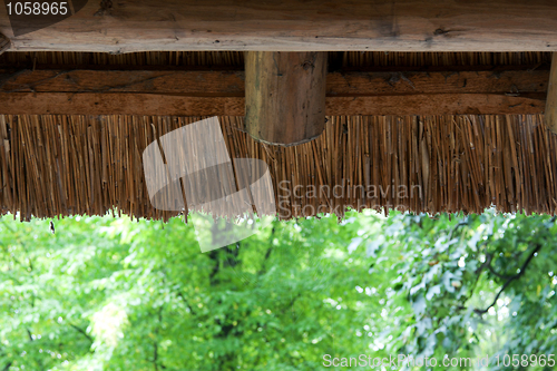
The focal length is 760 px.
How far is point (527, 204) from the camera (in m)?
2.741
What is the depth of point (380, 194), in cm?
271.3
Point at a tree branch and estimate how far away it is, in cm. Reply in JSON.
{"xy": [511, 280], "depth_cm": 424.2}
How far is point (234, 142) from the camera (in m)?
2.646
